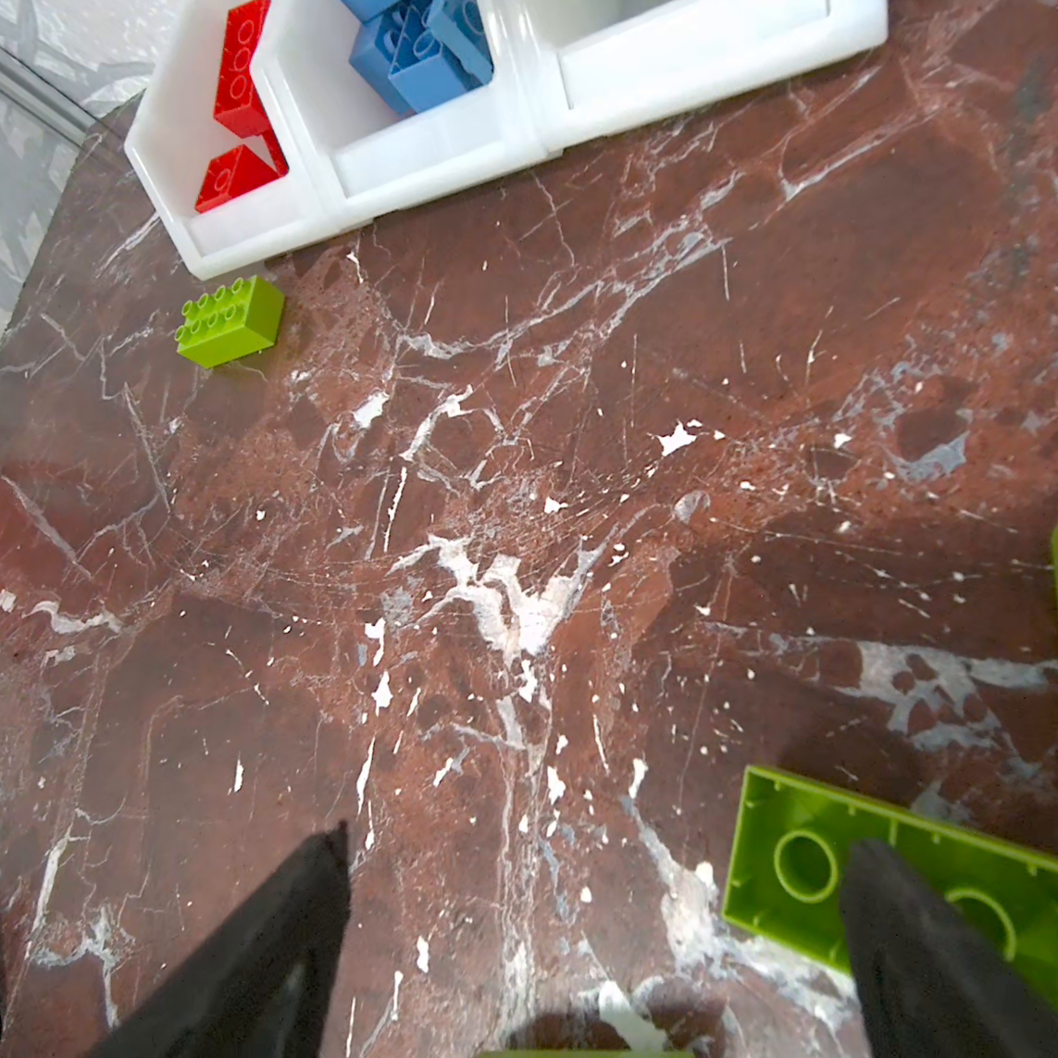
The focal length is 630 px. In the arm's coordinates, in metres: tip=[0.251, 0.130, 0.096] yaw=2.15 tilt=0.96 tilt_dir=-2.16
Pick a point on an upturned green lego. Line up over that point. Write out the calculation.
Upturned green lego: at (796, 862)
Spot straight below the gripper: (741, 827)
Gap right in the image: about 0.017 m
Gap up in the image: about -0.005 m
Image right, in the arm's axes = (cos(yaw), sin(yaw)) = (cos(2.15), sin(2.15)) = (-0.547, 0.837)
Image up, in the arm's axes = (-sin(yaw), cos(yaw)) = (-0.837, -0.547)
Move = gap right * image right + gap up * image up = 0.017 * (-0.547, 0.837) + (-0.005) * (-0.837, -0.547) = (-0.005, 0.017) m
Goal = tip + move = (0.251, 0.130) + (-0.005, 0.017) = (0.246, 0.147) m
Distance to move = sqrt((-0.005)^2 + 0.017^2) = 0.018 m
Already lined up (within 0.02 m)? 0.018 < 0.02, so yes
